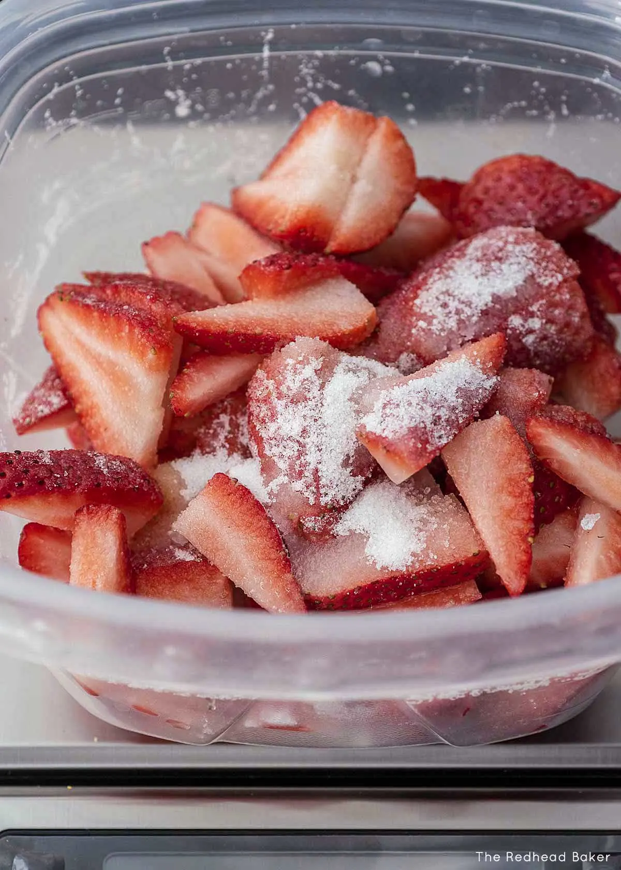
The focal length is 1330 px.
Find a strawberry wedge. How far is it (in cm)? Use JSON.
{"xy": [498, 494], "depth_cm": 21.9}
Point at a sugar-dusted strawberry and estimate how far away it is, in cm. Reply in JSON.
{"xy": [490, 302], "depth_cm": 24.5}
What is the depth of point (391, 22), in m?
0.28
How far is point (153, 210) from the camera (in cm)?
30.5
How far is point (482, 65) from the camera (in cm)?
29.3
